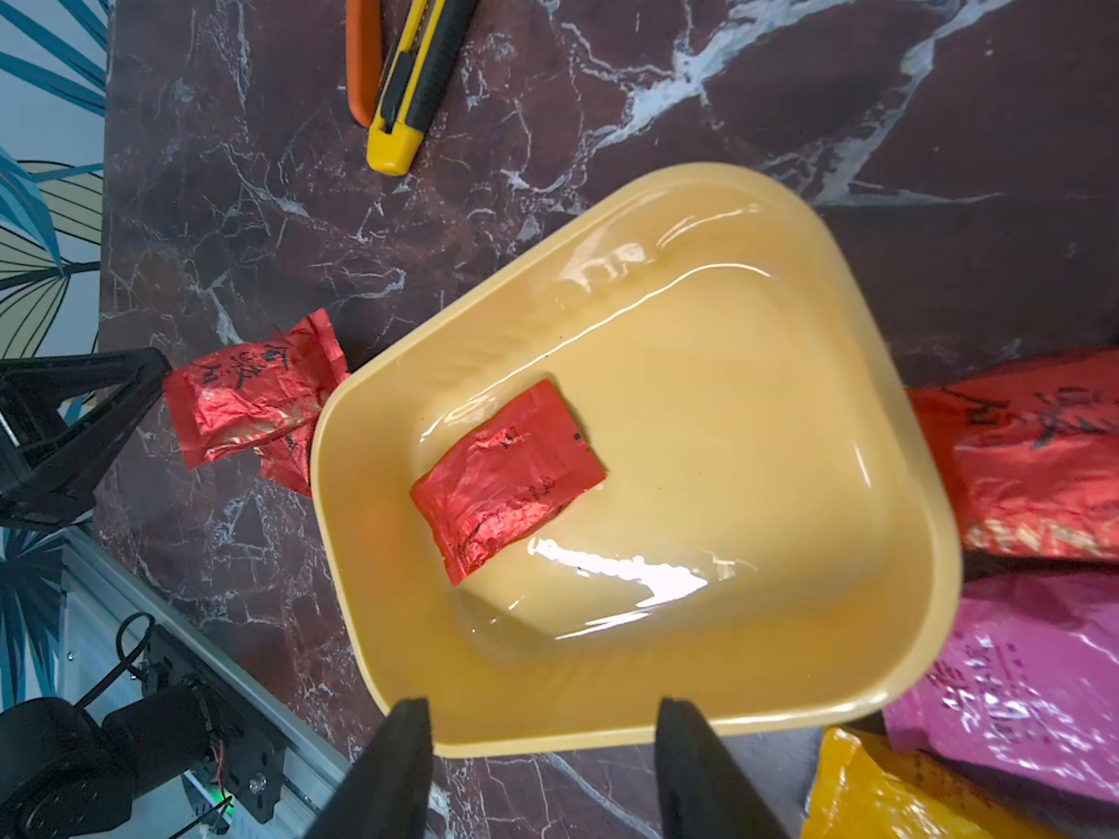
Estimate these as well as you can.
- open gripper how much for the red tea bag at (x=518, y=466)? No need to be exact. Say it as you would aloud.
- fifty-five millimetres
- Report the depth value at the red tea bag at (x=518, y=466). No need to be exact. Say it as you would aloud.
- two hundred fifty-six millimetres
- Please estimate the real-world length of the red tea bag at (x=518, y=466), taking its longest visible dimension. No need to be exact. Say it as you would aloud.
- ninety-three millimetres
